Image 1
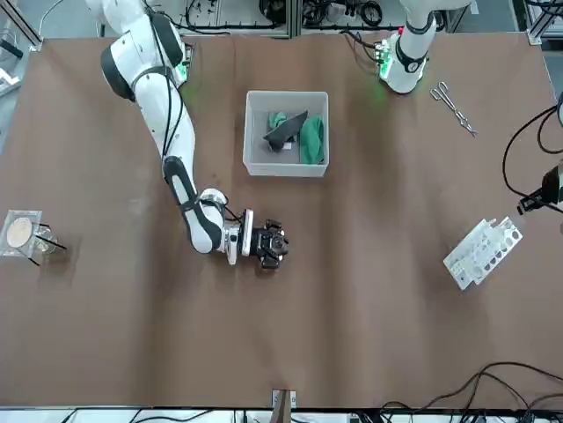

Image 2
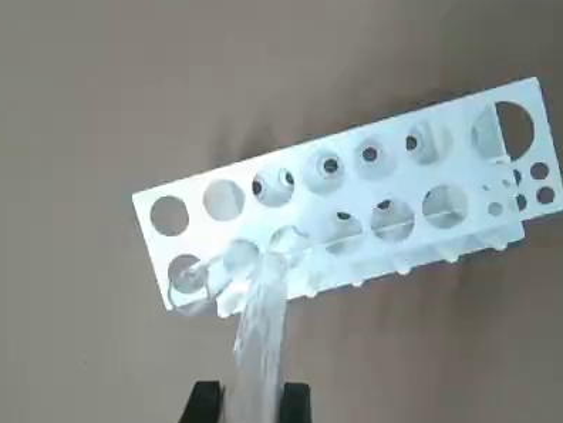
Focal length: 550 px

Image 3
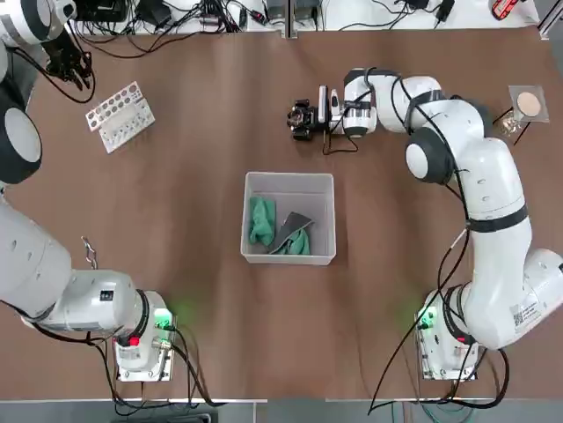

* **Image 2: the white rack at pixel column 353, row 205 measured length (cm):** 22.1
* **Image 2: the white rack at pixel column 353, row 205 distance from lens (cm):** 29.1
